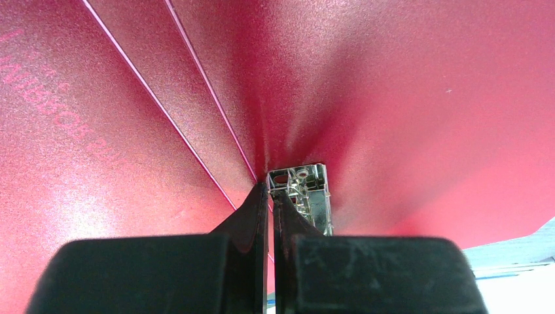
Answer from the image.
Camera-to-clip located at (306,197) range?
Answer: about 14.5 centimeters
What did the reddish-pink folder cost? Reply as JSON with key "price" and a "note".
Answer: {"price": null, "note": "Can't tell the price from a photo"}
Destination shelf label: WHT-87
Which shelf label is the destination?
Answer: WHT-87
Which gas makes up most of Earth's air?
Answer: Nitrogen
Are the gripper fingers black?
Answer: Yes, they're black.
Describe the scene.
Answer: A reddish-pink, folder-like sheet with two crease lines fills most of the view, and a small shiny metal piece sits near the middle. Two black gripper fingers reach in from the bottom edge. Some light blue edges and a bright white area show at the lower right.
